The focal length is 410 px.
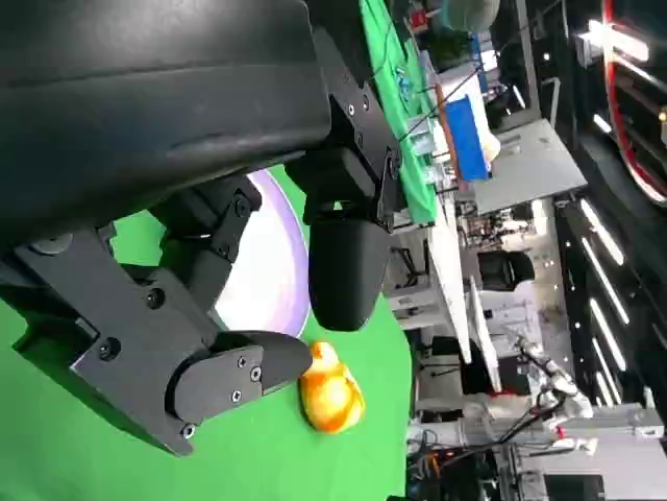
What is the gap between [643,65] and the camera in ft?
12.809

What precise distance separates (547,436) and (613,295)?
2336 mm

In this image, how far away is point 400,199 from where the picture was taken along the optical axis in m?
1.127

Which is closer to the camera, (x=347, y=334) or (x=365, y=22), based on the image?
(x=347, y=334)

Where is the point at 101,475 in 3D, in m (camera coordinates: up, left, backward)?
(-0.126, 0.133, -0.227)

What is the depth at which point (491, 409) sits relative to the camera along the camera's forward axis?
2.792 meters

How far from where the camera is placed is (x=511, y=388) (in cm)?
296.3

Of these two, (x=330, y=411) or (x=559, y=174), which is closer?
(x=330, y=411)

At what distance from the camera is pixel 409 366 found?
85.2 centimetres

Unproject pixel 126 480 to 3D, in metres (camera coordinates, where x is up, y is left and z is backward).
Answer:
(-0.136, 0.126, -0.240)

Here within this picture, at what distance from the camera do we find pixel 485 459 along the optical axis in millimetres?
2601

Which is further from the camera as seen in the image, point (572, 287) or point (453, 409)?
point (572, 287)

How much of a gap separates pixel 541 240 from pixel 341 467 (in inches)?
176.43

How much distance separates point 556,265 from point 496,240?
105.9 cm

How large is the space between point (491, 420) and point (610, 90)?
387.0cm

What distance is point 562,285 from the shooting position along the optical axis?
4382 millimetres

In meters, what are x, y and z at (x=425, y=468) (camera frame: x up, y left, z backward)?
(-1.433, -0.573, -2.696)

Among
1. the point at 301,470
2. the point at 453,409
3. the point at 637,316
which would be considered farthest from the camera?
the point at 637,316

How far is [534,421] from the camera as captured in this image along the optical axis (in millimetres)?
2603

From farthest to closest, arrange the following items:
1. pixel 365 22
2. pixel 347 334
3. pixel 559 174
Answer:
pixel 559 174 > pixel 365 22 > pixel 347 334

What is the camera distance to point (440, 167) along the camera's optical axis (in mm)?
1134

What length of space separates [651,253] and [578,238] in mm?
785

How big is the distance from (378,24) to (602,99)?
15.772ft
